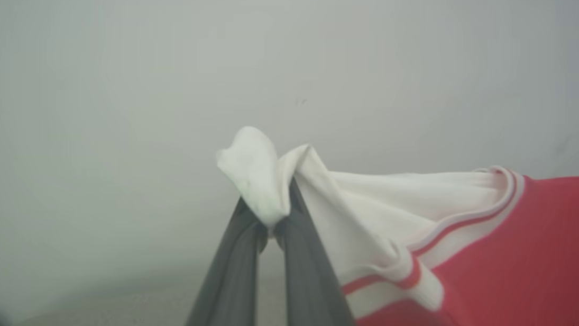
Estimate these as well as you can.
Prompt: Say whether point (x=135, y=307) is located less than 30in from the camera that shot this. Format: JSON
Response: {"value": true}

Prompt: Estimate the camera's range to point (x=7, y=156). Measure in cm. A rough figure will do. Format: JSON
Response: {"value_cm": 42}

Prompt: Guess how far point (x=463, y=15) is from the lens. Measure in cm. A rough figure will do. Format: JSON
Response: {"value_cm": 45}

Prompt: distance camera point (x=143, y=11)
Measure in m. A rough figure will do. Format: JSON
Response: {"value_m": 0.37}

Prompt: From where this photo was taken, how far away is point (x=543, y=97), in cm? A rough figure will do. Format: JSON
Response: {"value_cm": 54}

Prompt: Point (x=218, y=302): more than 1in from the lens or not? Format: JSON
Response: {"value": true}

